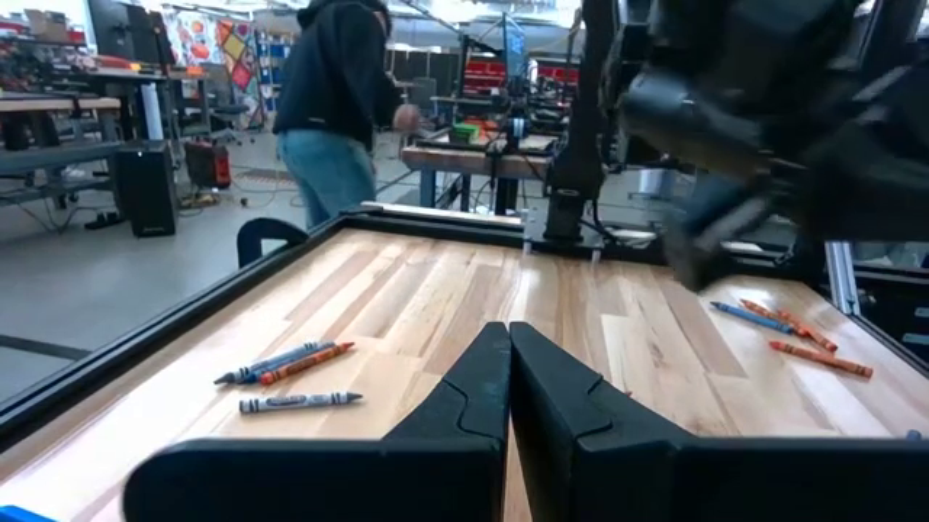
The gripper should point straight at the grey crayon seen at [327, 399]. How far must it move in each in-plane direction?
A. left: 12.3 centimeters and down: 17.3 centimeters
B. right: 12.3 centimeters and down: 17.3 centimeters
C. left: 12.3 centimeters and up: 17.3 centimeters
D. right: 12.3 centimeters and up: 17.3 centimeters
=> A
Approach-axis distance from fingertips to the blue-grey crayon seen at [247, 376], please.
A. 12.6 centimeters
B. 23.8 centimeters
=> B
What's the along-axis gap between the gripper tips and the grey crayon seen at [327, 399]?
A. 10.6 centimeters
B. 21.8 centimeters
=> B
Before grasping the blue-grey crayon seen at [247, 376], what lateral and vertical alignment move is needed?
A. right: 19.5 centimeters and down: 16.5 centimeters
B. left: 19.5 centimeters and down: 16.5 centimeters
C. left: 19.5 centimeters and up: 16.5 centimeters
D. right: 19.5 centimeters and up: 16.5 centimeters
=> B
